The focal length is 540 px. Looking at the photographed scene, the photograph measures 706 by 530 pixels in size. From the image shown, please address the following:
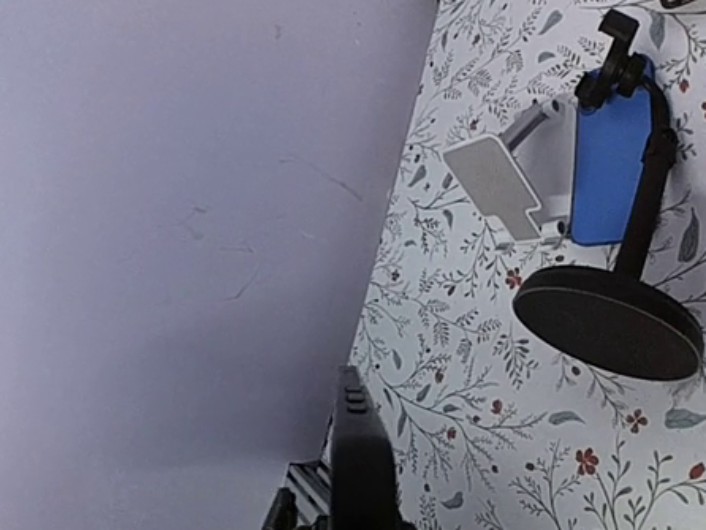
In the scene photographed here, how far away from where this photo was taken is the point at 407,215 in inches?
23.53

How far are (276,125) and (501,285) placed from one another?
35.5 cm

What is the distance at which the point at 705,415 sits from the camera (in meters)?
0.256

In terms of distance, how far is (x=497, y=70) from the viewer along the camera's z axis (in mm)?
512

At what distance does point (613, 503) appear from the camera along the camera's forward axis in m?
0.291

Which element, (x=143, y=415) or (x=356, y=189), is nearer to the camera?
(x=143, y=415)

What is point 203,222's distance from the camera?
618 mm

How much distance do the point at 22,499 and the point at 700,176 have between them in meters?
0.755

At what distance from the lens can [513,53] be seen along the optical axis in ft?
1.621

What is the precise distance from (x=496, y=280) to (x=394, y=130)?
0.343 metres

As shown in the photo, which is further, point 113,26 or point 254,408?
point 254,408

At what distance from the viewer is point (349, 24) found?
26.67 inches

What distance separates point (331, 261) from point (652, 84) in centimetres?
45.7

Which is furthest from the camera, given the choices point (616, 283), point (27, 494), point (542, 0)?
point (27, 494)

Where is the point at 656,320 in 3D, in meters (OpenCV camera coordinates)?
(0.140, 0.025, 0.223)

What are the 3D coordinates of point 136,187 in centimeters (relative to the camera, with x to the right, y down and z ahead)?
(-24.6, -8.9, 57.9)

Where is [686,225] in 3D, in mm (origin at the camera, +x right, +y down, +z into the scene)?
(212, -26, 298)

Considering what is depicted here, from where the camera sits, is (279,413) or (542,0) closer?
(542,0)

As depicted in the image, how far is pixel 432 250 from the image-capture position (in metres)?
0.540

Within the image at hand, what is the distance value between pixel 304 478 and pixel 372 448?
2.069 ft

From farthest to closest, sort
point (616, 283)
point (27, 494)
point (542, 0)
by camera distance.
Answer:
point (27, 494), point (542, 0), point (616, 283)

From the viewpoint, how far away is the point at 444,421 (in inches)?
17.91

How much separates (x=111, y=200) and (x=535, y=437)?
495mm
